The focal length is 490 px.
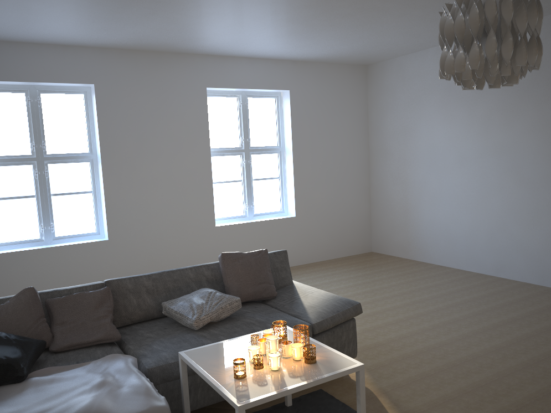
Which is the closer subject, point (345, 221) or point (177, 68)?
point (177, 68)

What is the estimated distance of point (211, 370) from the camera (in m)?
2.36

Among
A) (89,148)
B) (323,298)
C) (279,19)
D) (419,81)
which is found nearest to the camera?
(323,298)

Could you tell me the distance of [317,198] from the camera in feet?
22.8

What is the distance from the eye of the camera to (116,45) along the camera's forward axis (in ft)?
17.4

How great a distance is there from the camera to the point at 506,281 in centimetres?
549

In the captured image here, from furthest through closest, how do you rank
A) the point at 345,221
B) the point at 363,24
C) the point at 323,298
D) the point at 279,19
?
1. the point at 345,221
2. the point at 363,24
3. the point at 279,19
4. the point at 323,298

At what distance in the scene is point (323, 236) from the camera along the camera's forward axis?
705 cm

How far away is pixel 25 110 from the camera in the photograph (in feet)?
17.2

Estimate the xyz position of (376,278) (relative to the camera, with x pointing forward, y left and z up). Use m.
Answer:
(5.93, -1.22, -0.87)

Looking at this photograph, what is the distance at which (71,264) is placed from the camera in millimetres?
5326

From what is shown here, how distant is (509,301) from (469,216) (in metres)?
1.45

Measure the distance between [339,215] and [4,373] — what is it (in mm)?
5316

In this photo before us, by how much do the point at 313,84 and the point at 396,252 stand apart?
267 cm

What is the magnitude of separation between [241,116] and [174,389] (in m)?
4.40

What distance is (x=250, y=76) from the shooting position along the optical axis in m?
6.30

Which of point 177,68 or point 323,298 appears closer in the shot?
point 323,298

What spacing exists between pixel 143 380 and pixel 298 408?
1.01 metres

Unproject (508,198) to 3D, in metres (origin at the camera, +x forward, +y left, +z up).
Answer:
(5.50, -2.61, 0.09)

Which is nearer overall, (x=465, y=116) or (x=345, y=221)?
(x=465, y=116)

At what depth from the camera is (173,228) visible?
5.89 metres

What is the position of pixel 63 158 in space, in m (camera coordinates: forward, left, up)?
(5.42, 2.33, 0.53)

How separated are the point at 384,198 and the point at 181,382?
5.18 metres
